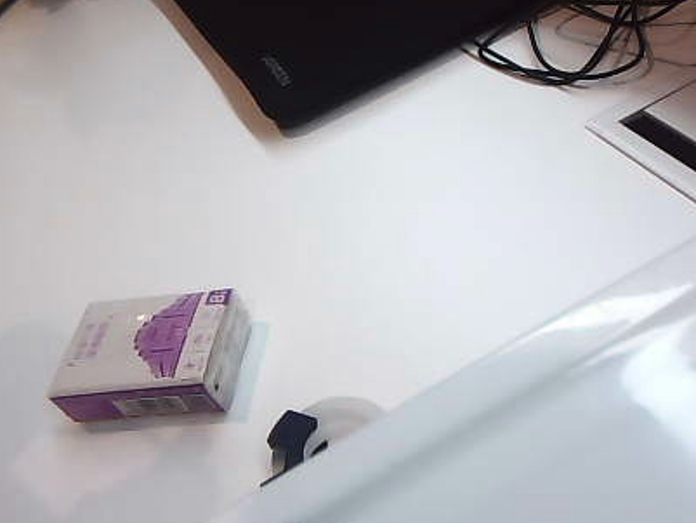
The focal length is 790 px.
Please work out how wide the white-and-purple box at (146,357) is.
The white-and-purple box at (146,357) has a width of 54 mm.
What is the longest dimension of the white-and-purple box at (146,357)?
Measured along its longest side, the white-and-purple box at (146,357) is about 81 mm.
How far from the camera would you say the white-and-purple box at (146,357) is?
The white-and-purple box at (146,357) has a depth from the camera of 348 mm.
